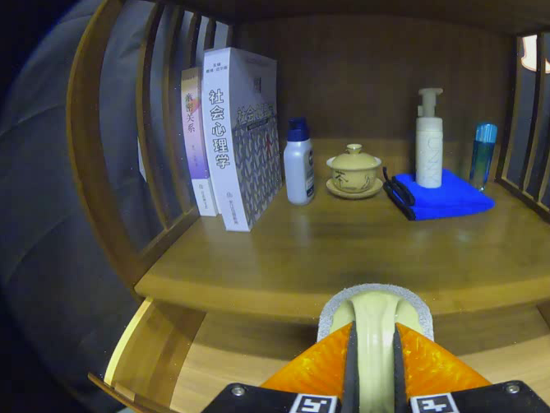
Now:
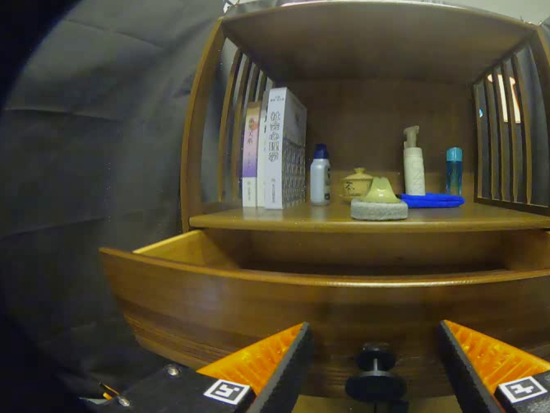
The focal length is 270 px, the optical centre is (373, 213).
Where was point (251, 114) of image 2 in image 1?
[188, 88]
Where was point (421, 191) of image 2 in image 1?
[437, 179]
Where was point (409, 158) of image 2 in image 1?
[423, 132]
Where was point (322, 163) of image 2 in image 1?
[301, 147]
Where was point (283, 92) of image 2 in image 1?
[225, 56]
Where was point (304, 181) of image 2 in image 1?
[279, 166]
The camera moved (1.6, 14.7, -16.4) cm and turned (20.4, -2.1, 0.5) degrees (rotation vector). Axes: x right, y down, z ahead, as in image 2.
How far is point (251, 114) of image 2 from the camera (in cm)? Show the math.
In image 1: (188, 88)
Lens distortion: too large to triangulate
Depth ≈ 47.2 cm
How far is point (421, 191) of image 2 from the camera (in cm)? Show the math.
In image 1: (437, 179)
Lens distortion: too large to triangulate
Depth ≈ 58.4 cm
